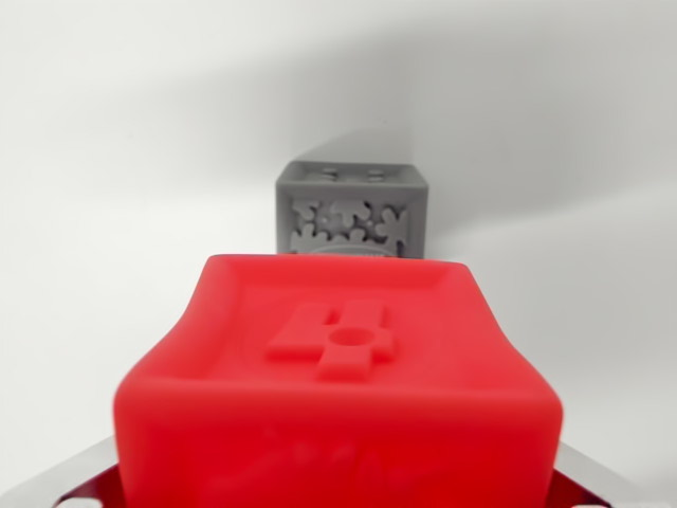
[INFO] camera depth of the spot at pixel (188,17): 0.22 m
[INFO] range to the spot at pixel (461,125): 0.23 m
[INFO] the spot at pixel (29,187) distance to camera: 0.25 m
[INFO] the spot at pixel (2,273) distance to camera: 0.26 m
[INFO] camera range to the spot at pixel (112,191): 0.25 m
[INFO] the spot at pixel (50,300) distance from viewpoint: 0.26 m
